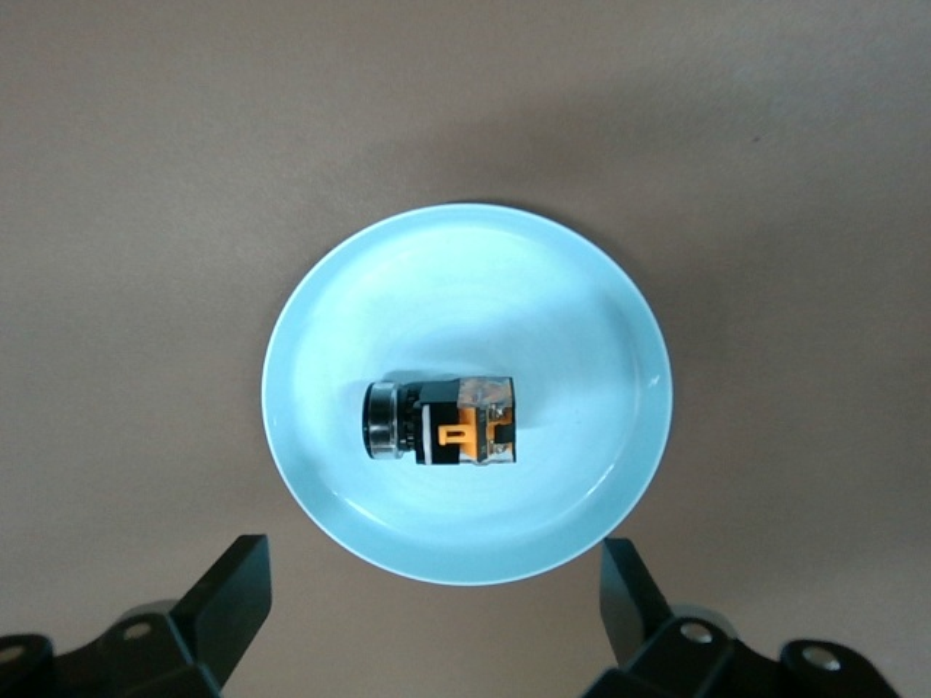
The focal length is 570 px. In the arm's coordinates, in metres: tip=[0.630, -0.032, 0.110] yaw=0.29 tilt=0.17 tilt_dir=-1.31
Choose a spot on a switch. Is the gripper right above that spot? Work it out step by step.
Switch: at (444, 422)
Where the gripper would land: (446, 451)
Gap right in the picture ≈ 0.000 m
Gap up in the picture ≈ 0.014 m
Picture right, in the arm's axes = (cos(yaw), sin(yaw)) = (cos(0.29), sin(0.29)) = (0.958, 0.286)
Picture up, in the arm's axes = (-sin(yaw), cos(yaw)) = (-0.286, 0.958)
Move = gap right · picture right + gap up · picture up = 0.000 · (0.958, 0.286) + 0.014 · (-0.286, 0.958) = (-0.004, 0.013) m
Target = tip + move = (0.630, -0.032) + (-0.004, 0.013) = (0.626, -0.019) m
Length of the move = √((-0.004)² + 0.013²) = 0.014 m
Lined up (within 0.02 m)? 0.014 < 0.02, so yes
